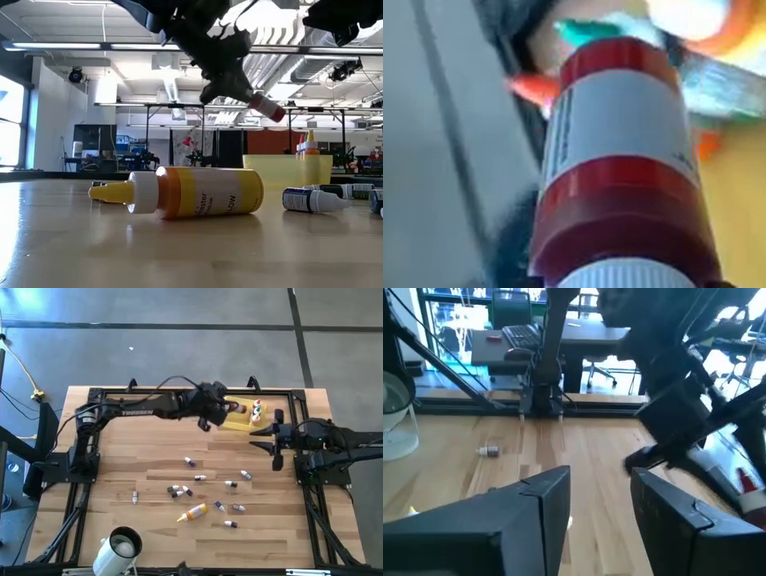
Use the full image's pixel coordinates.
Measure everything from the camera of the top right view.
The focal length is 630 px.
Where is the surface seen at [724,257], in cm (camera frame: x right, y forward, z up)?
(7.7, 31.9, -5.9)

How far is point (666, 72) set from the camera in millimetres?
153

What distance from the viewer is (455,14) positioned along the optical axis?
2514 mm

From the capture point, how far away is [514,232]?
1.328ft

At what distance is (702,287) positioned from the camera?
0.105 metres

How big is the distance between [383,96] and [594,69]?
9.853 feet

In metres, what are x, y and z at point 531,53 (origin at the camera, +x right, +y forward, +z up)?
(-0.032, 0.483, 0.067)

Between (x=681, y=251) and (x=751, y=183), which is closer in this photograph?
(x=681, y=251)

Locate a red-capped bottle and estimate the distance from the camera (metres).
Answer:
(623, 228), 0.107 metres

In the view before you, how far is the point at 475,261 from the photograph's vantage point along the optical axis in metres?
2.146

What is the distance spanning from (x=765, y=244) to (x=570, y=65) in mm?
182

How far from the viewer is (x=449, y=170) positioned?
2.392 metres

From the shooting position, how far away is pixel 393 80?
9.659 feet

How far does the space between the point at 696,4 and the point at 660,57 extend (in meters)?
0.074

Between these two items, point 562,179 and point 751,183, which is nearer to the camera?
point 562,179

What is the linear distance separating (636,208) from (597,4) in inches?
13.24

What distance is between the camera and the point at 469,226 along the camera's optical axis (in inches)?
87.14
